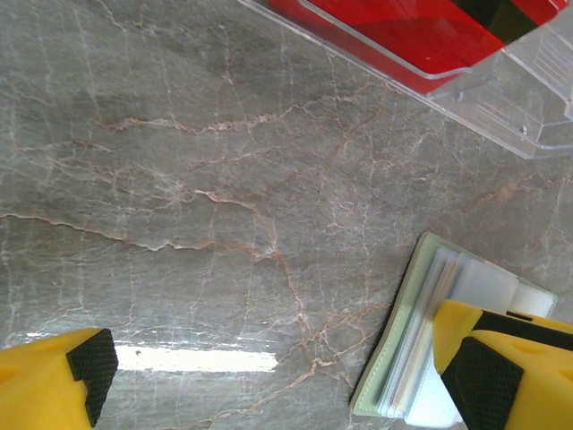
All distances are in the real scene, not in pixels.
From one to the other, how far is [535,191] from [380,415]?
170 millimetres

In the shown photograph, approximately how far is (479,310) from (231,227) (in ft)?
0.365

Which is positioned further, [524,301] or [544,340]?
[524,301]

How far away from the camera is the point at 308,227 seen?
0.153 metres

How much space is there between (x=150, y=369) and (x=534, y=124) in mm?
242

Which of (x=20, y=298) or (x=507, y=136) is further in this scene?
(x=507, y=136)

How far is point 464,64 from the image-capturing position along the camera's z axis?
0.457 feet

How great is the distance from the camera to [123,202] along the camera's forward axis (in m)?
0.118

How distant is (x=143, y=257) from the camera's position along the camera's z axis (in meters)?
0.125

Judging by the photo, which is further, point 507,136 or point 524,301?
point 524,301

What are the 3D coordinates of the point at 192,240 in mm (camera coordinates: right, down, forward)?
(-33, 9, 131)

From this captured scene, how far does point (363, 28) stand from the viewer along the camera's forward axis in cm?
12.8

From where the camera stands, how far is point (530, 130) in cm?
20.8

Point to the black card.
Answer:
[501, 11]

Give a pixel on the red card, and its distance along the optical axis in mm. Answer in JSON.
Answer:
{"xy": [394, 27], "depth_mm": 126}

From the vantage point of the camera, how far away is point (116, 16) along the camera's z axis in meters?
0.106

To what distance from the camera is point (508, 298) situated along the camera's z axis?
214mm

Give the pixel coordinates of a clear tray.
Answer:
(528,116)

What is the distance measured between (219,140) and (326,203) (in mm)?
54

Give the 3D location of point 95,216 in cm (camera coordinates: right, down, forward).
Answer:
(-6.1, 0.0, 11.5)
